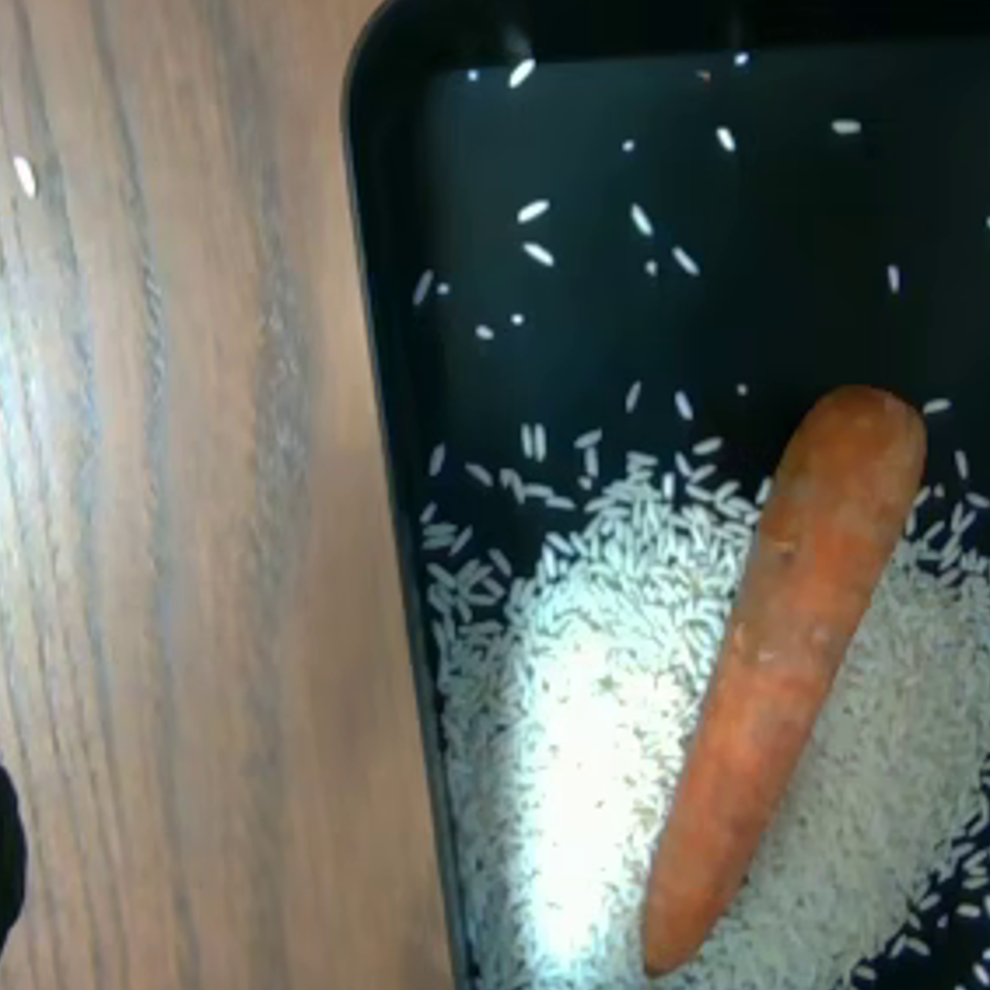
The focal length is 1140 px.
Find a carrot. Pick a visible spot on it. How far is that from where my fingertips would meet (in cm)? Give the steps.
Where the fingertips would meet: at (531, 804), depth ≈ 9.5 cm
Carrot: at (851, 474), depth ≈ 22.2 cm
Forward = object depth - fingertip depth = 22.2 - 9.5 = 12.7 cm
Right of the fingertips ≈ 6.1 cm
Down from the fingertips ≈ -2.0 cm
Distance = sqrt(forward^2 + right^2 + down^2) = sqrt(12.7^2 + 6.1^2 + (-2.0)^2) = 14.2 cm
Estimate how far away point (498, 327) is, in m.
0.229
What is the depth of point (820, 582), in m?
0.224
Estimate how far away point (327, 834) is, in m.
0.232
